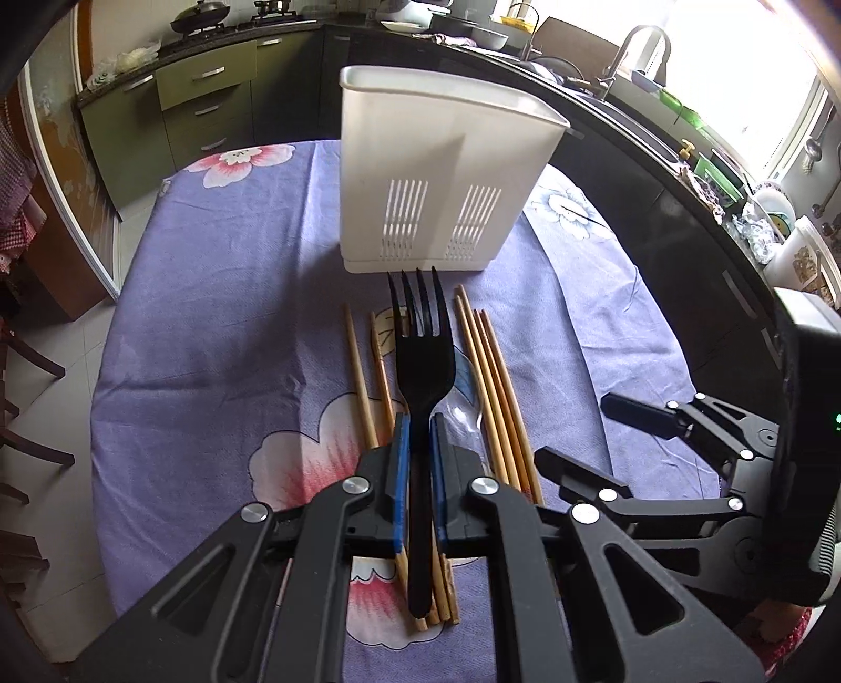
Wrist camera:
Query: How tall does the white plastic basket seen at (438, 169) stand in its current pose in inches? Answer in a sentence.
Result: It's 6.1 inches tall.
